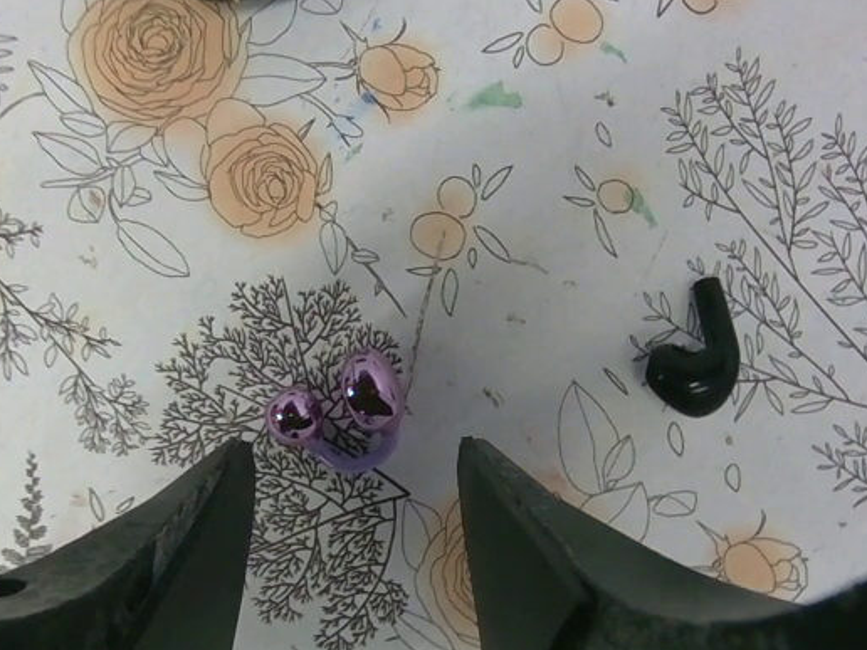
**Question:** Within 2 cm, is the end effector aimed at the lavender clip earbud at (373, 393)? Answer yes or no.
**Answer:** yes

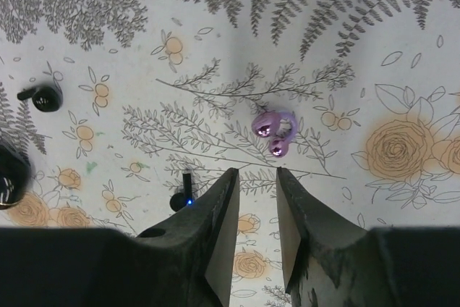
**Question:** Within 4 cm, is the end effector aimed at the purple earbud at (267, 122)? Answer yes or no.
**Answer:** yes

